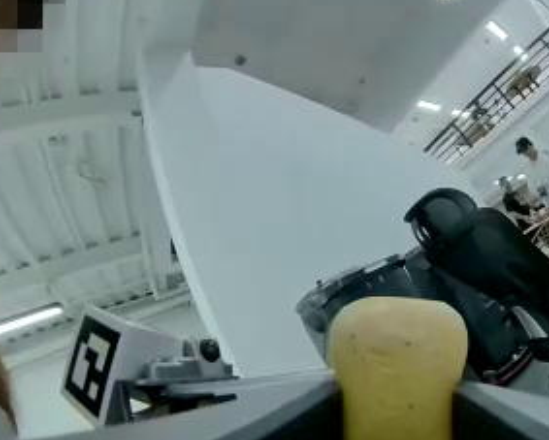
How much distance lies between the point at [493, 245] and the point at [369, 24], point to point? [centimetres] Leave out the unit. 566.3
How much distance lies between the point at [408, 97] and the point at [235, 328], point to point? [centimetres] Leave out the unit. 692.3
How much distance lies between the point at [204, 249] and the point at [522, 289], point to point? [centimetres] Leave out the unit. 105.7
Depth-wise, the point at [146, 307] or the point at [522, 289]: which comes first? point at [522, 289]
which is deeper the point at [204, 249] or the point at [408, 97] point at [408, 97]
